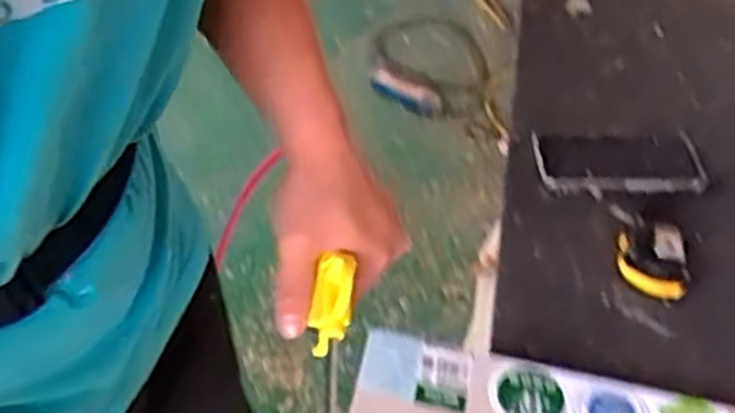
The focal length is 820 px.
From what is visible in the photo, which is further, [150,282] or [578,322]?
[578,322]

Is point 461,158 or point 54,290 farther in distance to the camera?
point 461,158

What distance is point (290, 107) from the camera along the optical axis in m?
0.52

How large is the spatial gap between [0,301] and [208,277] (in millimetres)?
264

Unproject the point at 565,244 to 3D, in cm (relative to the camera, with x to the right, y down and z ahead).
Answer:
(17.7, 3.5, 75.3)

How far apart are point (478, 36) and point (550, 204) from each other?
59.04 inches

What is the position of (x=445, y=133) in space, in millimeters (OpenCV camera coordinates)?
(181, -170, 1957)

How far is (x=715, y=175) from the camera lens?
840 mm

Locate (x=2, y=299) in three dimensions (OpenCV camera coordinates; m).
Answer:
(-0.199, 0.050, 0.431)

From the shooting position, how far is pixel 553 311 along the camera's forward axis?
2.298ft

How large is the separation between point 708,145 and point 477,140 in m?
1.07

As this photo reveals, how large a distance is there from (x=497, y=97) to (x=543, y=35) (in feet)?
3.52

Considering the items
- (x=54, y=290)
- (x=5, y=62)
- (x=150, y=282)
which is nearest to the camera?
(x=5, y=62)

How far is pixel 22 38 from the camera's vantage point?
0.31 meters

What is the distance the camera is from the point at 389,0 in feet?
7.49

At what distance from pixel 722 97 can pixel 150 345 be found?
0.66 meters

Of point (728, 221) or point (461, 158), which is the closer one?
point (728, 221)

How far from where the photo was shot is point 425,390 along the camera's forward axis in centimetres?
61.8

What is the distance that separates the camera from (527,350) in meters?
0.67

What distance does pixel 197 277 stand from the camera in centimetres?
65.4

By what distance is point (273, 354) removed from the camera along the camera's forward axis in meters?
1.54

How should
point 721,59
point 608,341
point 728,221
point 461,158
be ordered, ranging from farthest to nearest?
1. point 461,158
2. point 721,59
3. point 728,221
4. point 608,341

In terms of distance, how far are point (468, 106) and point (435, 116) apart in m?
0.10
